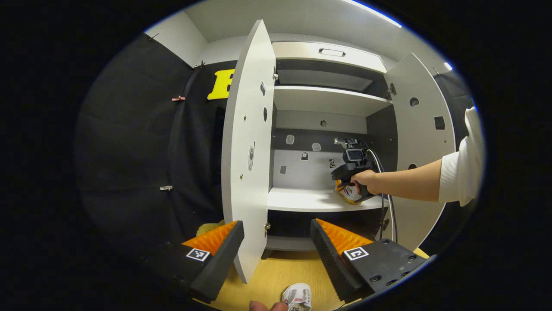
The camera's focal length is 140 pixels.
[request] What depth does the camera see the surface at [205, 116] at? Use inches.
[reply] 32.2 in
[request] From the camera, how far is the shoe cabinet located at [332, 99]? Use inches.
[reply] 18.8 in
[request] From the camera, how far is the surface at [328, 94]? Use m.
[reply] 0.439 m
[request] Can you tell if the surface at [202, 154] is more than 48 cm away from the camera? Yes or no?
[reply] Yes
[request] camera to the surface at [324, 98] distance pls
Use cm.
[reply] 48.1 cm
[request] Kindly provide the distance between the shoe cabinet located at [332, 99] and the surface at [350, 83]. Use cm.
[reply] 23.2 cm
